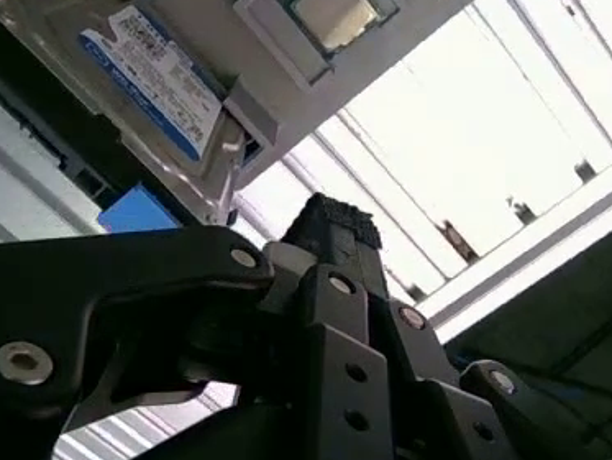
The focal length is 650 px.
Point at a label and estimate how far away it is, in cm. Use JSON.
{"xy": [140, 56], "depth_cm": 25.8}
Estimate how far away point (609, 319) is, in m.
1.375
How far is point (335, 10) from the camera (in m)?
0.310
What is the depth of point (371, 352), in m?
0.101
